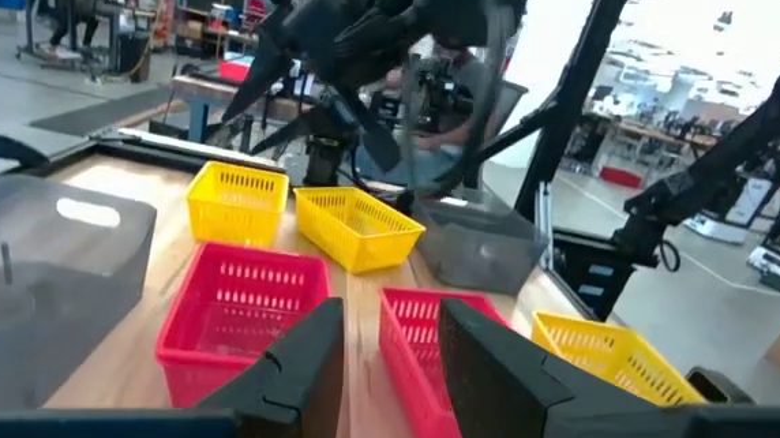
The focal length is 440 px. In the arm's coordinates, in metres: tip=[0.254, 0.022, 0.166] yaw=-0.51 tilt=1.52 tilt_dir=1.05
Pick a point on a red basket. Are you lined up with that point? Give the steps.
Red basket: at (251, 288)
Spot straight below the gripper: below the picture
Gap right in the picture ≈ -0.075 m
Gap up in the picture ≈ 0.265 m
Picture right, in the arm's axes = (cos(yaw), sin(yaw)) = (cos(-0.51), sin(-0.51)) = (0.873, -0.488)
Picture up, in the arm's axes = (-sin(yaw), cos(yaw)) = (0.488, 0.873)
Move = gap right × picture right + gap up × picture up = -0.075 × (0.873, -0.488) + 0.265 × (0.488, 0.873) = (0.064, 0.268) m
Target = tip + move = (0.254, 0.022) + (0.064, 0.268) = (0.318, 0.290) m
Length of the move = √(0.064² + 0.268²) = 0.276 m
Lined up (within 0.02 m)? 0.276 ≥ 0.02, so no
